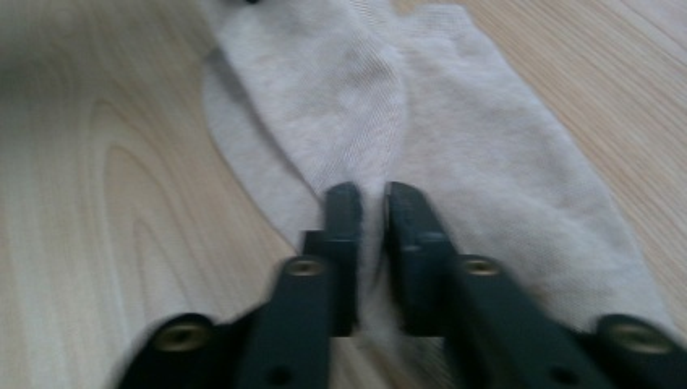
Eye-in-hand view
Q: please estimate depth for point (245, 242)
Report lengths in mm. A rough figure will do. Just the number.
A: 121
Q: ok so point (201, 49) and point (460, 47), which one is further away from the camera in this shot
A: point (201, 49)
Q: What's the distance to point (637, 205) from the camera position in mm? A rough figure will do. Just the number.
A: 112
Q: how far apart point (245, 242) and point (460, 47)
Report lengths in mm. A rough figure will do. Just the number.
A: 106
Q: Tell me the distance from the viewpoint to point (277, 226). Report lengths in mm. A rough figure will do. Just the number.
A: 114
